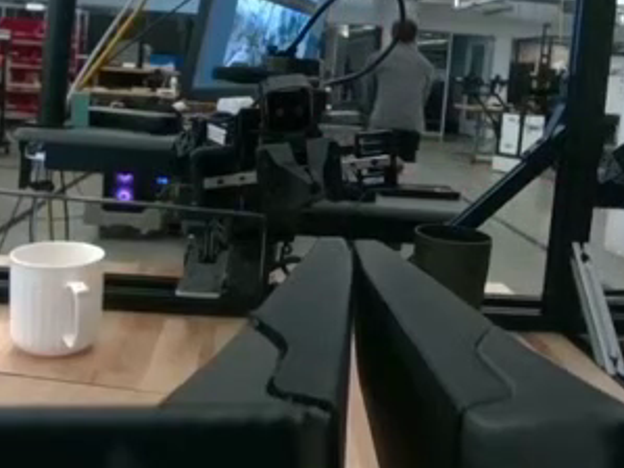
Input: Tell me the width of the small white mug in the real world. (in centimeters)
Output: Roughly 8 centimeters
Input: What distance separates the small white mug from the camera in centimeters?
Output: Roughly 61 centimeters
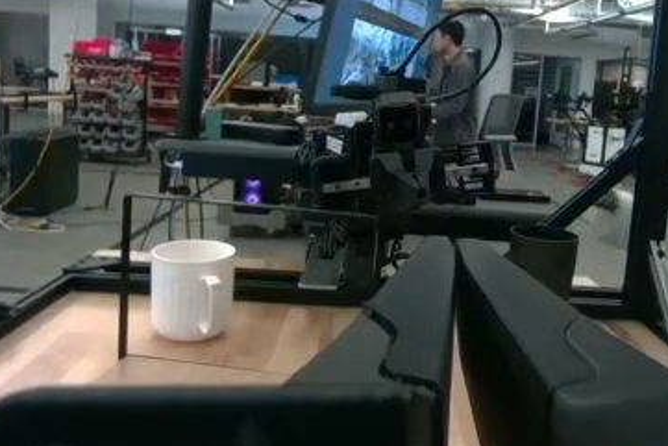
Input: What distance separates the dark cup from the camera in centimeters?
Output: Roughly 66 centimeters
